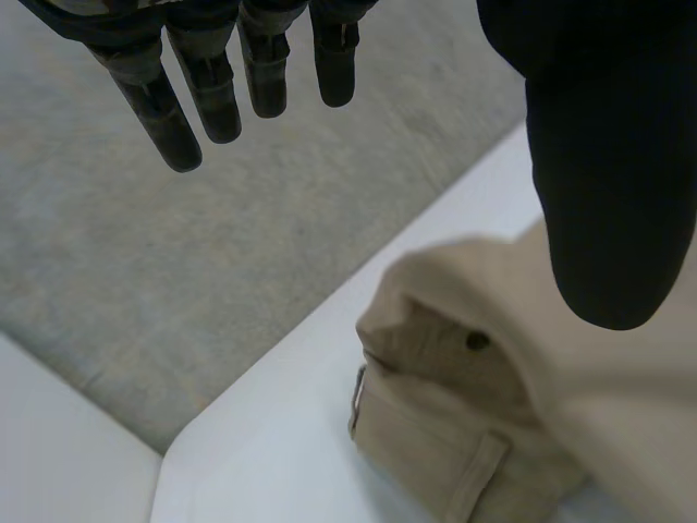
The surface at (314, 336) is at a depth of 57.1 centimeters.
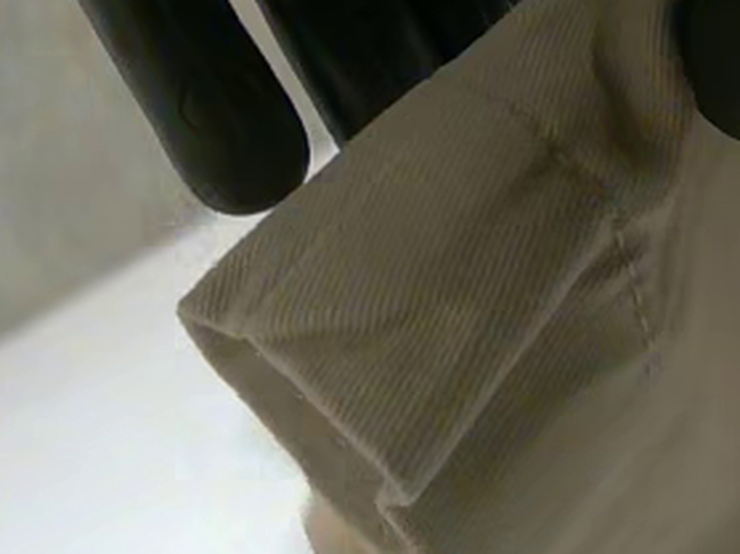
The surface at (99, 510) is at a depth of 53.1 centimeters.
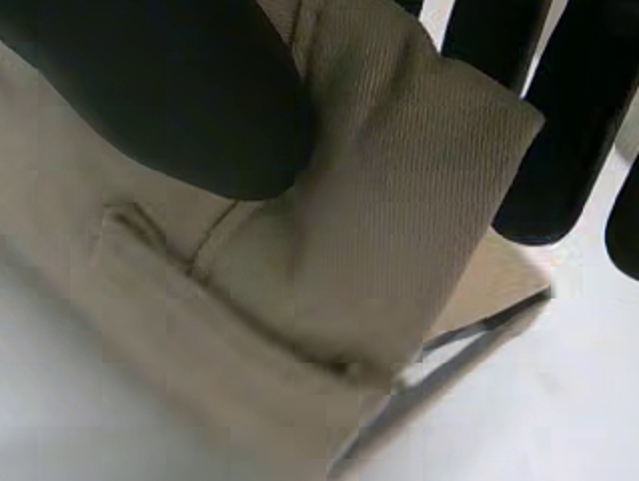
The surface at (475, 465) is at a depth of 31.8 centimeters.
